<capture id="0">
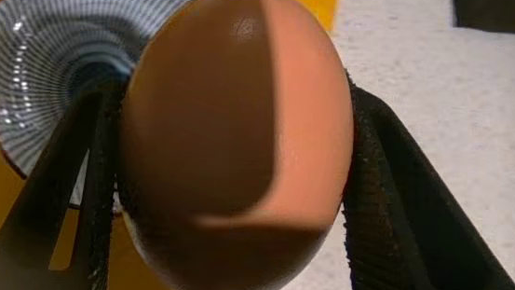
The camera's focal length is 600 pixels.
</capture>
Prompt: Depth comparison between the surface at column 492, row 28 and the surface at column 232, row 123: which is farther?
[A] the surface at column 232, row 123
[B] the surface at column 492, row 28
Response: B

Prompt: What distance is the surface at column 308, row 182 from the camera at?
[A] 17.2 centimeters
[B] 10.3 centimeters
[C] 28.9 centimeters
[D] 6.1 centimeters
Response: B

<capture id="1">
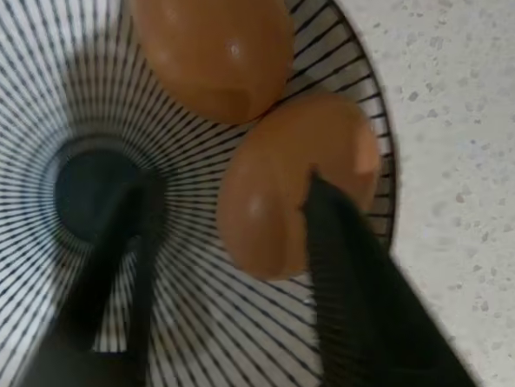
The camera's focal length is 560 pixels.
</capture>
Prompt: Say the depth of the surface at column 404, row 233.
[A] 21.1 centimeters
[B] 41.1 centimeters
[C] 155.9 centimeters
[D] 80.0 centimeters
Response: A

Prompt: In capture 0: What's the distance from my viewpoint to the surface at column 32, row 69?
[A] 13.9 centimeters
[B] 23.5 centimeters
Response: B

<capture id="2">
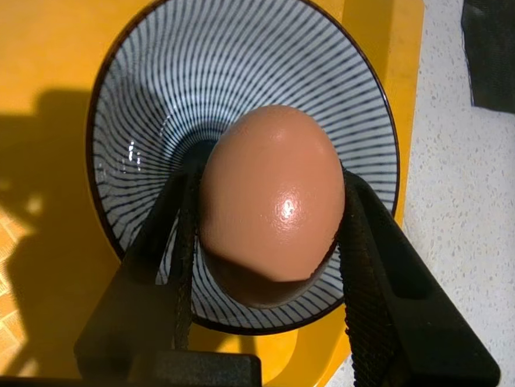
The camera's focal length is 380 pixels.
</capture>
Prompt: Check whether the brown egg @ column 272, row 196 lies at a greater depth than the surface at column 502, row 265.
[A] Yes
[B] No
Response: B

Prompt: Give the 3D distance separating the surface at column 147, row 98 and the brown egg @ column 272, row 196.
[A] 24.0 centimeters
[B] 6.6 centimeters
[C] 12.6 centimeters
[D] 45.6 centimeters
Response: B

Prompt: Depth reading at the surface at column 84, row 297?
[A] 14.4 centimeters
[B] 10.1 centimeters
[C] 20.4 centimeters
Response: A

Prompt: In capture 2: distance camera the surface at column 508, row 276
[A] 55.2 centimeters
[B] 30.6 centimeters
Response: B

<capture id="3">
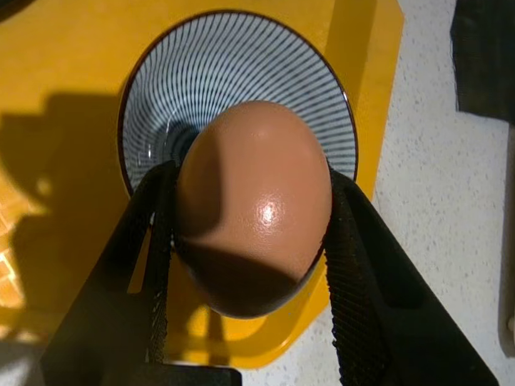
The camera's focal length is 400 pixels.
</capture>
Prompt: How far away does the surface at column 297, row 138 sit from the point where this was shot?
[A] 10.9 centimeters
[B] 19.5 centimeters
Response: A

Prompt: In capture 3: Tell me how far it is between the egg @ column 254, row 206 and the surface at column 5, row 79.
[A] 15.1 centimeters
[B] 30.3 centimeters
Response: A

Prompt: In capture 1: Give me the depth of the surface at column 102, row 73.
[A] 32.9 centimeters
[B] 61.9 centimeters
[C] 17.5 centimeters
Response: C

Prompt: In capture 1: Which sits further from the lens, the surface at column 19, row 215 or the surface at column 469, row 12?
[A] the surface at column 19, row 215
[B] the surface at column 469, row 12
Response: B

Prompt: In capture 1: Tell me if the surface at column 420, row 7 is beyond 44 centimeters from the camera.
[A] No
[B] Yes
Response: A

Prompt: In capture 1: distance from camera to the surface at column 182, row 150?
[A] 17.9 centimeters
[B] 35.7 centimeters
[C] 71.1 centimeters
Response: A

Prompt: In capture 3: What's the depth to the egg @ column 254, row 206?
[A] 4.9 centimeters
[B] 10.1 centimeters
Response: B

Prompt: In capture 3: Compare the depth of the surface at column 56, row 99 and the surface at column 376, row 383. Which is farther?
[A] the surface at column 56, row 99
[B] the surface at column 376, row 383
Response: A

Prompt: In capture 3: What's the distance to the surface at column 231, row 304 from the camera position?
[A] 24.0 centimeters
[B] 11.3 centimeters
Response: B

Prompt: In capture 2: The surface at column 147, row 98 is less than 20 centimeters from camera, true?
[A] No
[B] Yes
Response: B

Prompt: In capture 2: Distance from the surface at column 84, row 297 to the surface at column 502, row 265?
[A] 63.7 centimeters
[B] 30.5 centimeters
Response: B

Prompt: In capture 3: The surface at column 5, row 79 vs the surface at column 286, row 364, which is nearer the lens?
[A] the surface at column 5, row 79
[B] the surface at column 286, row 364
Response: A

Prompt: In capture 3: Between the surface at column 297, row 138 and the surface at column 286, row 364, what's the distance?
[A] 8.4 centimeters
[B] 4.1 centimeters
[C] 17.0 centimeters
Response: C

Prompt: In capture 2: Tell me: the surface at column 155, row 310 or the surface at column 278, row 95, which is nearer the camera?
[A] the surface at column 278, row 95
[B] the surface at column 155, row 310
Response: B

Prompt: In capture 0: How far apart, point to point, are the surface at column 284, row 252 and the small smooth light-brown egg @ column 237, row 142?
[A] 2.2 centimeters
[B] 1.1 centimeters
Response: A

